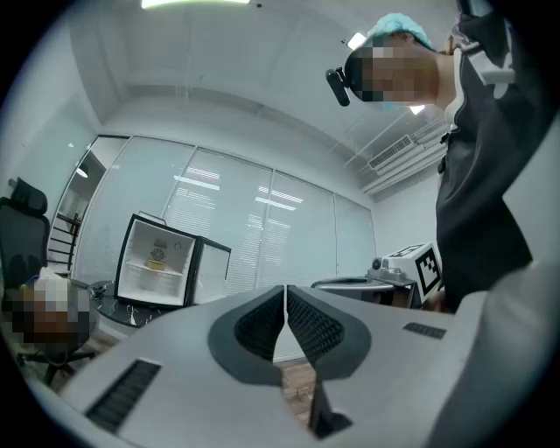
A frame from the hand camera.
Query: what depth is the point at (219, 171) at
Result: 1.475 m
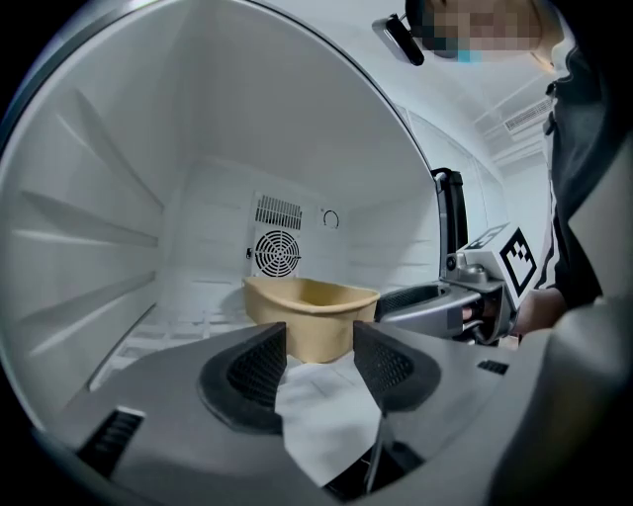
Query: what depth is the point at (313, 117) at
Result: 0.123 m
